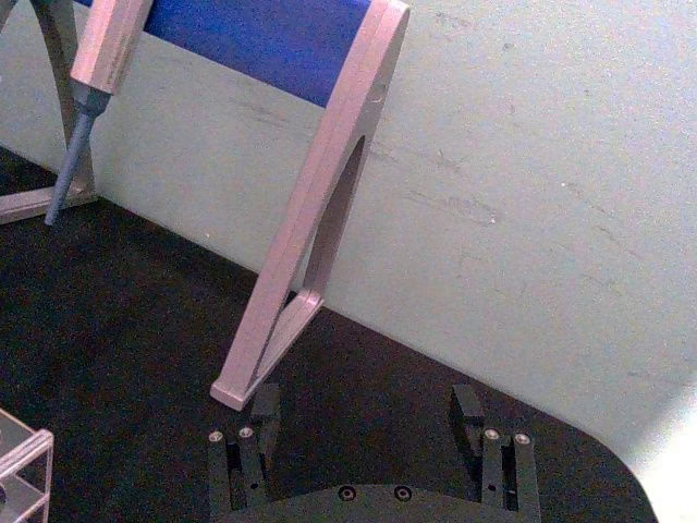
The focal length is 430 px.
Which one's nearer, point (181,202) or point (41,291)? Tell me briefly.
Pretty sure it's point (41,291).
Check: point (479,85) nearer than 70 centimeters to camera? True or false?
true
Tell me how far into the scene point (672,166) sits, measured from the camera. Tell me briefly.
Point (672,166) sits about 33 centimeters away.
